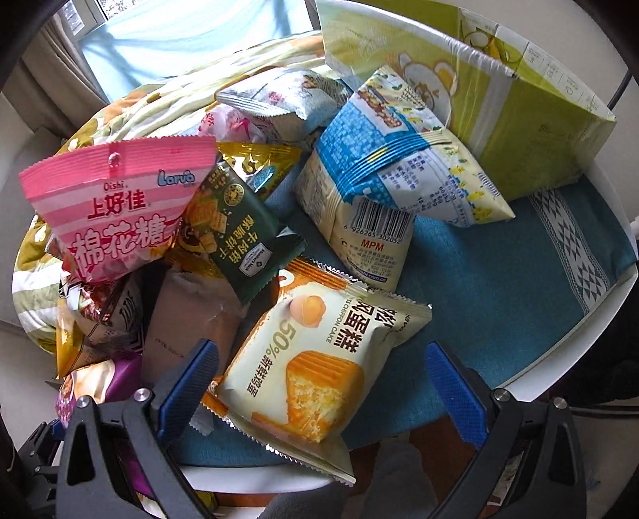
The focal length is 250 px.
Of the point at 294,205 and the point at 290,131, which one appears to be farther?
the point at 294,205

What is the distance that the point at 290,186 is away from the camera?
0.187m

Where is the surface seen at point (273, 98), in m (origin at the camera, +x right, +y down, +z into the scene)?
(-0.029, -0.111, 0.126)

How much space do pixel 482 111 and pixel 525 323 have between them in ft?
0.473

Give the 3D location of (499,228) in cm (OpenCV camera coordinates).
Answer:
(14.1, -3.4, 15.3)

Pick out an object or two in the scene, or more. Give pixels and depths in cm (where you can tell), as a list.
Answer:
- open green cardboard box [499,100]
- dark green pack [239,228]: 13.2 cm
- pink marshmallow bag [120,207]: 10.3 cm
- teal cloth [519,271]: 14.0 cm

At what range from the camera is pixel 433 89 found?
0.108 m

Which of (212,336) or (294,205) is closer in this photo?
(212,336)

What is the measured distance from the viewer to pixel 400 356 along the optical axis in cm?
13.7

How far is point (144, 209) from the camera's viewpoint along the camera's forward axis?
0.115m

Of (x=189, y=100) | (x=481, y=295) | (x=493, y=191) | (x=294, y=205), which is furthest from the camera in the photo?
(x=189, y=100)

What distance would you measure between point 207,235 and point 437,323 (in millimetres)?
153

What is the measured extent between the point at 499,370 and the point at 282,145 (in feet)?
0.698

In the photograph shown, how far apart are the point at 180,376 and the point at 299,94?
6.27 inches

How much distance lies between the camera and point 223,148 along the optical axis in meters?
0.157

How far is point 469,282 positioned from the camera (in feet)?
0.477

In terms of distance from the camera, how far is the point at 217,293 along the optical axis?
14.5 cm

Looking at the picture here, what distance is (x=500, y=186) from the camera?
0.474 feet
